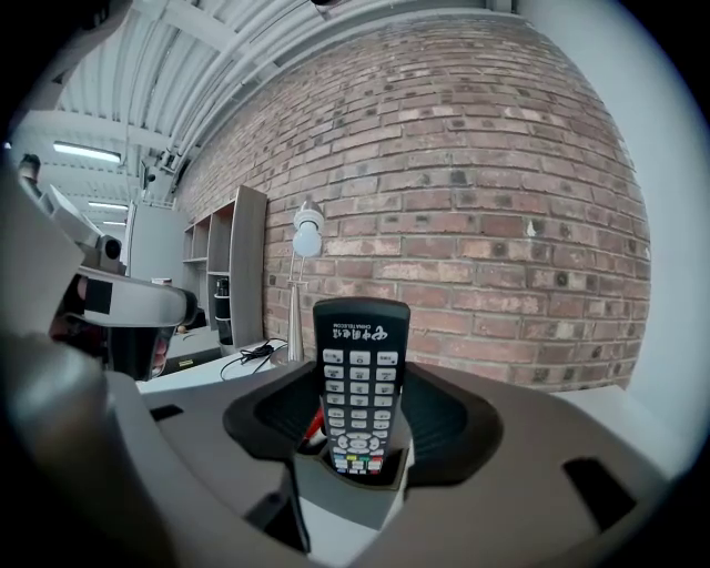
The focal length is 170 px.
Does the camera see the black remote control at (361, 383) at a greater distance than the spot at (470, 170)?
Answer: nope
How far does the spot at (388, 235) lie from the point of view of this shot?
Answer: around 0.425 m
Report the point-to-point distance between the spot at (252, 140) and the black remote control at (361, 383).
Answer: around 1.277 m
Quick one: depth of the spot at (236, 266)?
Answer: around 0.529 m
